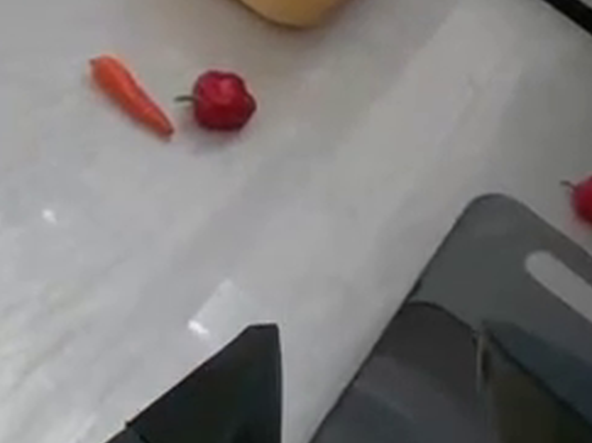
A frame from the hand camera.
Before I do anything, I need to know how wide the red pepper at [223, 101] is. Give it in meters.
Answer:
0.034 meters
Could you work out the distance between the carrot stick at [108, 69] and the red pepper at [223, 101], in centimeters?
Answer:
6.3 centimeters
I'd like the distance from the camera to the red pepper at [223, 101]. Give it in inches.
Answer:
16.6 inches
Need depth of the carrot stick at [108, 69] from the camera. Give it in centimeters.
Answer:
42.1 centimeters
